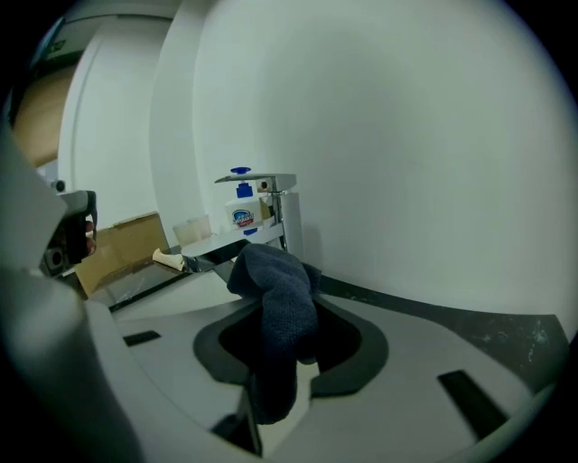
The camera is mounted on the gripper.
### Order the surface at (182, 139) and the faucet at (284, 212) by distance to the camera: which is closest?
the faucet at (284, 212)

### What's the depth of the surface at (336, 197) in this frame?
7.9 inches

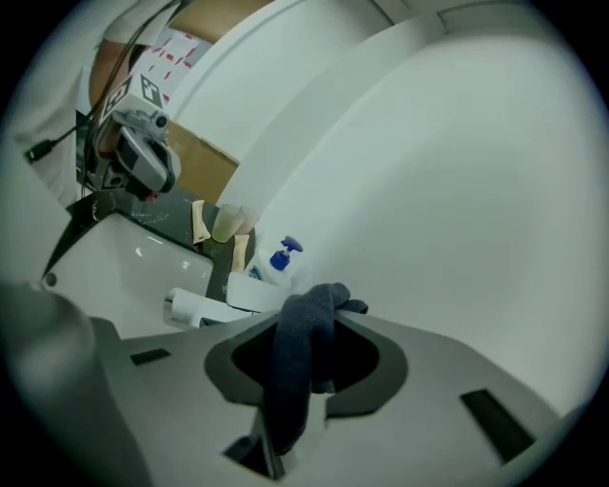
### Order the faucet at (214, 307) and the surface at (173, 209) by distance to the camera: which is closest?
the faucet at (214, 307)

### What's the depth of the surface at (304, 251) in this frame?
11.9 inches

